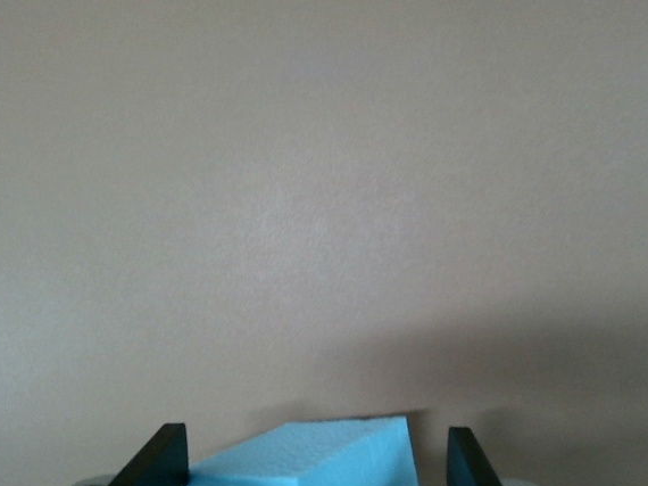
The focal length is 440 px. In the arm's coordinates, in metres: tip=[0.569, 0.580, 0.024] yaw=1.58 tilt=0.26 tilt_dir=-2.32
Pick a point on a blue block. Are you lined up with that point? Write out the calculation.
Blue block: at (320, 483)
Spot straight below the gripper: (322, 435)
Gap right in the picture ~ 0.009 m
Gap up in the picture ~ -0.002 m
Picture right, in the arm's axes = (cos(yaw), sin(yaw)) = (cos(1.58), sin(1.58)) = (-0.009, 1.000)
Picture up, in the arm's axes = (-sin(yaw), cos(yaw)) = (-1.000, -0.009)
Move = gap right * picture right + gap up * picture up = 0.009 * (-0.009, 1.000) + (-0.002) * (-1.000, -0.009) = (0.002, 0.009) m
New position = tip + move = (0.569, 0.580) + (0.002, 0.009) = (0.571, 0.589) m
Length of the move = sqrt(0.002**2 + 0.009**2) = 0.009 m
Lined up (within 0.02 m)? 0.009 < 0.02, so yes
